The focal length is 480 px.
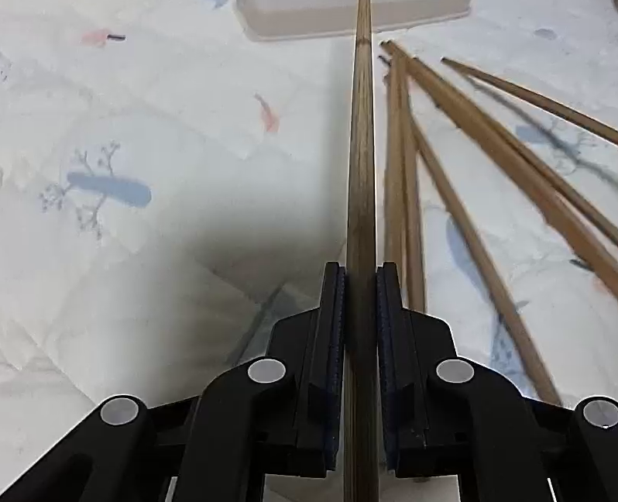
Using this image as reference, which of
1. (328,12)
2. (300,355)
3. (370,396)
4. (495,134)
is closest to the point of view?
(300,355)

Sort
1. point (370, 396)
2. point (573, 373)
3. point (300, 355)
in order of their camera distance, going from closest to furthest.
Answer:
point (300, 355)
point (370, 396)
point (573, 373)

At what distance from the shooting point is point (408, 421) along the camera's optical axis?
72 millimetres

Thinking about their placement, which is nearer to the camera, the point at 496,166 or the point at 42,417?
the point at 42,417

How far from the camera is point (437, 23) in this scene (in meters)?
0.328

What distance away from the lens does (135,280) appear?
19.7 cm

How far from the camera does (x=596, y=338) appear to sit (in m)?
0.192

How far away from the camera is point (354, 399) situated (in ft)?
0.366

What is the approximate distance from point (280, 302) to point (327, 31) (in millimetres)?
201

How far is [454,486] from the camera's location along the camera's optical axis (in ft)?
0.520

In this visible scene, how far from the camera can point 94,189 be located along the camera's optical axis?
21.8 cm

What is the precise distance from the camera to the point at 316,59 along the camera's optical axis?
0.290m

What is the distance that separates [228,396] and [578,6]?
503 millimetres

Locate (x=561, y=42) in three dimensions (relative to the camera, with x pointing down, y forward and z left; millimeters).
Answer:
(-173, 339, -217)

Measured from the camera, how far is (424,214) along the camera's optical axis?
22.7 centimetres

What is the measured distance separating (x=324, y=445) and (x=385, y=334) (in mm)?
29

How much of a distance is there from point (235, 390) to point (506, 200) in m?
0.203

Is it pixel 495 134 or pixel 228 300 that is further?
pixel 495 134

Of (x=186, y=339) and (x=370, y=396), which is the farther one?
(x=186, y=339)

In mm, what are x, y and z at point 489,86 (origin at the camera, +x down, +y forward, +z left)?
(-108, 290, -121)

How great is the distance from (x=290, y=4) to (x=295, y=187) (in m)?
0.135

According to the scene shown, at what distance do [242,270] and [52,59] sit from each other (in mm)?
203

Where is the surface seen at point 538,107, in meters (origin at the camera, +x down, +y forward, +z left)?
(-0.086, 0.263, -0.143)
